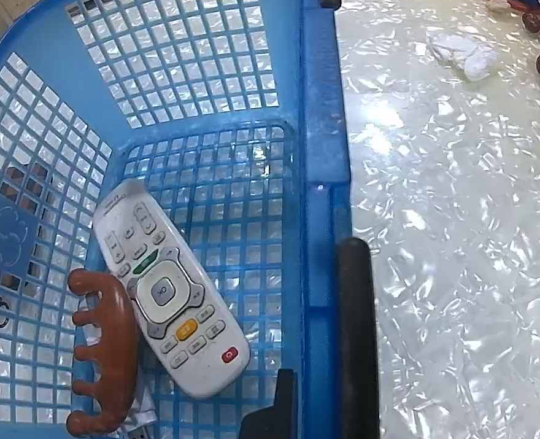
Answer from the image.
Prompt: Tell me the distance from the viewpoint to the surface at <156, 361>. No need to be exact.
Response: The surface at <156, 361> sits 19 cm from the camera.

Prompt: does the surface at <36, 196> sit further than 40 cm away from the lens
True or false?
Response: False

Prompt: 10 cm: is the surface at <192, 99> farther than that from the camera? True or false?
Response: True

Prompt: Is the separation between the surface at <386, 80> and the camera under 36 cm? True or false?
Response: True

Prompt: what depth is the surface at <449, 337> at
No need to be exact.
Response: Measured from the camera, the surface at <449, 337> is 18 cm away.

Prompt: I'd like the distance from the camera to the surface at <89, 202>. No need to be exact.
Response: Along the camera's viewing axis, the surface at <89, 202> is 23 cm out.

